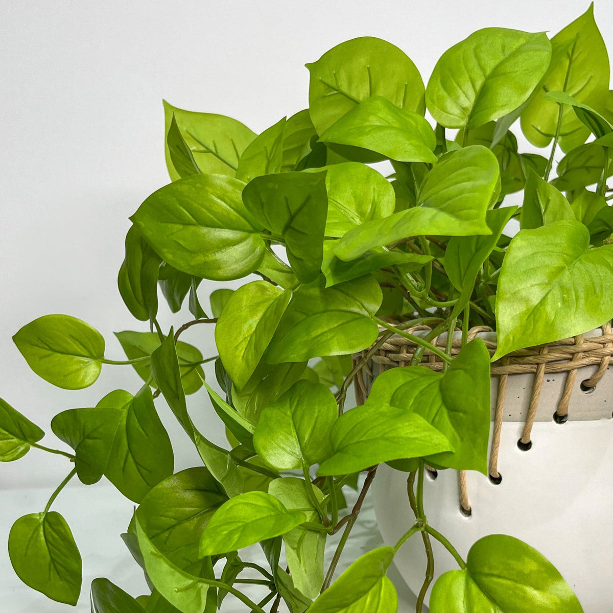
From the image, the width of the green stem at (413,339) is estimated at 3 mm.
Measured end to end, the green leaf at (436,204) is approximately 85 mm.
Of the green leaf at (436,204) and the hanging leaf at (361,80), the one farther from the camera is the hanging leaf.
